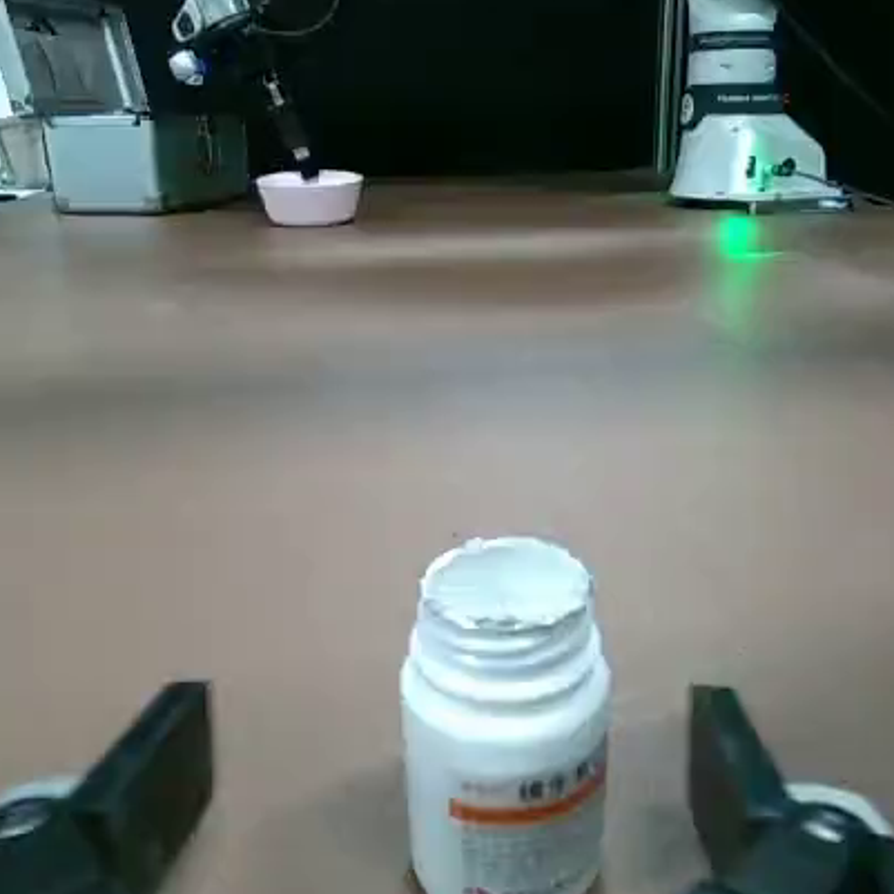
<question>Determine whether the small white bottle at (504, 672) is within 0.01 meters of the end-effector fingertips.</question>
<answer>no</answer>
